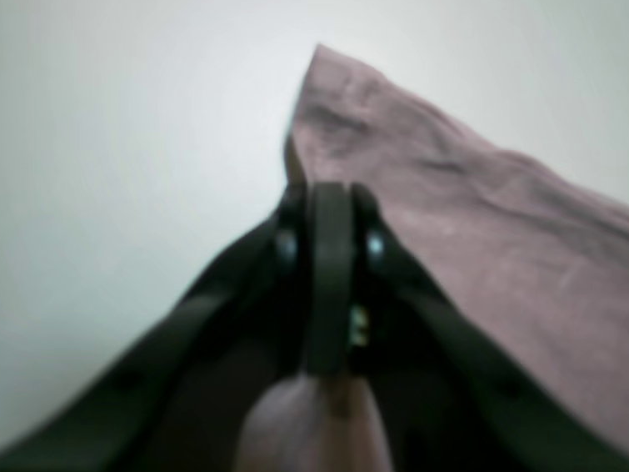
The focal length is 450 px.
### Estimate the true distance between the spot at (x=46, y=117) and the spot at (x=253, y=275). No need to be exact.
8 cm.

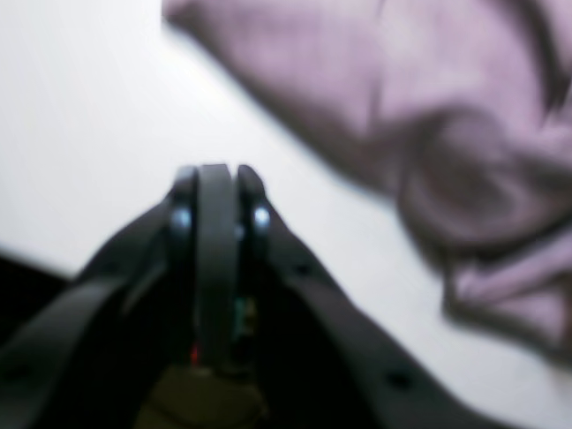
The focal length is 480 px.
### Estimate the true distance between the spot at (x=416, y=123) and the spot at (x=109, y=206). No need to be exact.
14 cm.

